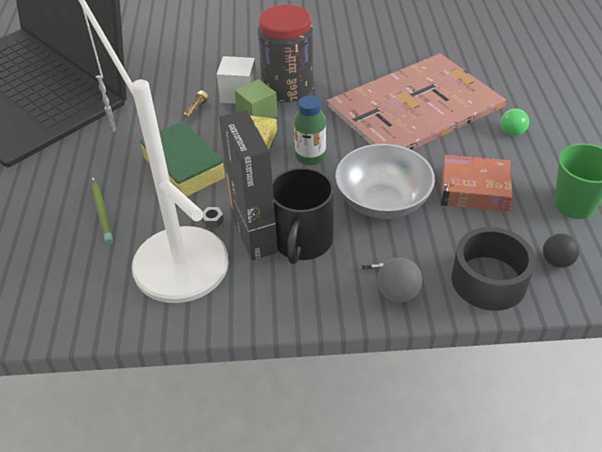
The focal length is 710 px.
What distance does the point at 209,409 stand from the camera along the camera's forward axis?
153.0cm

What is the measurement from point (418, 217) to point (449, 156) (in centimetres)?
10.7

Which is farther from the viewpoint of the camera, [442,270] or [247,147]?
[442,270]

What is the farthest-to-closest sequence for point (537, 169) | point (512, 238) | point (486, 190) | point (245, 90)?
point (245, 90) > point (537, 169) > point (486, 190) > point (512, 238)

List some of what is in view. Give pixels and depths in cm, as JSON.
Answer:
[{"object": "jar", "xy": [287, 51], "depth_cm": 105.2}, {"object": "ball", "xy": [399, 279], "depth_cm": 81.2}, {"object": "block", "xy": [256, 99], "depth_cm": 105.7}, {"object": "bolt", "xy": [199, 99], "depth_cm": 111.4}]

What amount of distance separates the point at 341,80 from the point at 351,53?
3.23 inches

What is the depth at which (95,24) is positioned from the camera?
2.485ft

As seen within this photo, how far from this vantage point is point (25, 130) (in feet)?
3.519

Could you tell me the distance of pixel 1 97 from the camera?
113.3 centimetres

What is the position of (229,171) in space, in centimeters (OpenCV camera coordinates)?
(-8.8, -6.7, 86.8)

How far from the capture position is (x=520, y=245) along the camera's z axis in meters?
0.847

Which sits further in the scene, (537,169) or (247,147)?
(537,169)

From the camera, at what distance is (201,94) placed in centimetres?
111.5

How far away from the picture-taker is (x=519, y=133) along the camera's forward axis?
103.8cm

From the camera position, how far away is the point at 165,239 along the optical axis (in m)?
0.909

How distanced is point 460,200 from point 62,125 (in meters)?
0.604

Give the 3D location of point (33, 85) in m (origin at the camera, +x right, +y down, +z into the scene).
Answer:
(-0.437, -0.229, 1.152)

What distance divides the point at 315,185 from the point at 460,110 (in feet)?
1.036
